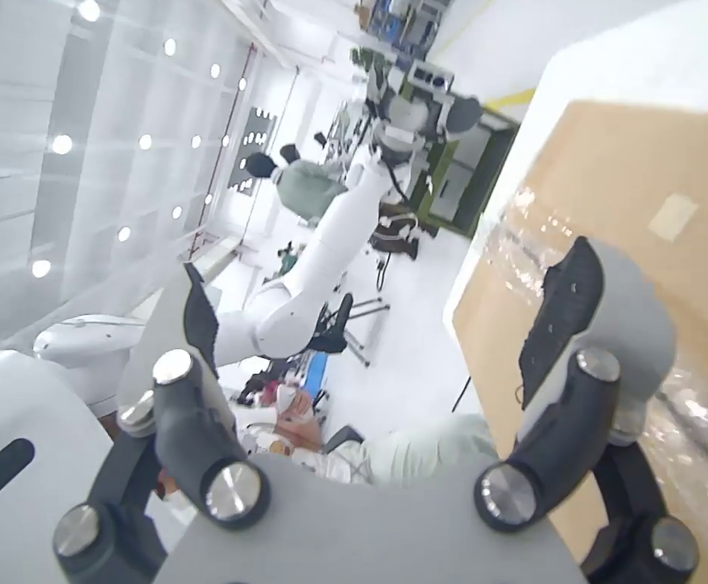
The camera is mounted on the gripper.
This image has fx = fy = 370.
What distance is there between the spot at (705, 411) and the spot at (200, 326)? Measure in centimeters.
18.8
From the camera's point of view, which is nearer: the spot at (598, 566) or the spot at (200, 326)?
spot at (598, 566)
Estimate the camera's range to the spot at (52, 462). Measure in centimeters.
34.3
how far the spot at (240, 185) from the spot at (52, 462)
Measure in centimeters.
668.1
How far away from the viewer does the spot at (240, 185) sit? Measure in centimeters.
644.2
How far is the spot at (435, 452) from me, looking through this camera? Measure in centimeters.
92.4
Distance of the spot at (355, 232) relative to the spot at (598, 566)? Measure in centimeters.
53.1
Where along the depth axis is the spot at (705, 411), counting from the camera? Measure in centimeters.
13.0
